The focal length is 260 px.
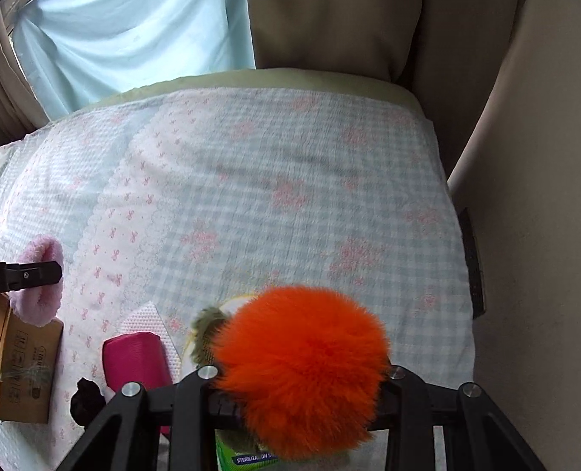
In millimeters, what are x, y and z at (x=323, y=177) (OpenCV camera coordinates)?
(42, -73, 323)

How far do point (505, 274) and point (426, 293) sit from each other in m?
0.259

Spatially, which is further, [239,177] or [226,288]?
[239,177]

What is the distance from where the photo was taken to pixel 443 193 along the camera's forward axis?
0.298 metres

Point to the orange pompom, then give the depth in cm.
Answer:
(303,370), 6.8 cm

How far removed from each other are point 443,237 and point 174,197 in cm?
34.5

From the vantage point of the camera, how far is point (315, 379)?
65mm

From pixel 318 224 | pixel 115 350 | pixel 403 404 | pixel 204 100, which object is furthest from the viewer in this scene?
pixel 204 100

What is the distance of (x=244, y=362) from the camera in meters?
0.072

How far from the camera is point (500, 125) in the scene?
1.174 feet

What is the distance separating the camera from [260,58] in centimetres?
55.6

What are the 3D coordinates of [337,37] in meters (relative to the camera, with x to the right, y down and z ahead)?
(0.096, -0.430, 0.432)

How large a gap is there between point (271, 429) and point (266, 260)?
21.6 cm

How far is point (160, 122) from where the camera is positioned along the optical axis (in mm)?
433

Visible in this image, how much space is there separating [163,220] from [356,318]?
0.989ft

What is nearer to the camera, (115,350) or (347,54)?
(115,350)

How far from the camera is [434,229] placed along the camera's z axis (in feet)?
0.889

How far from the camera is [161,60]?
0.699 meters
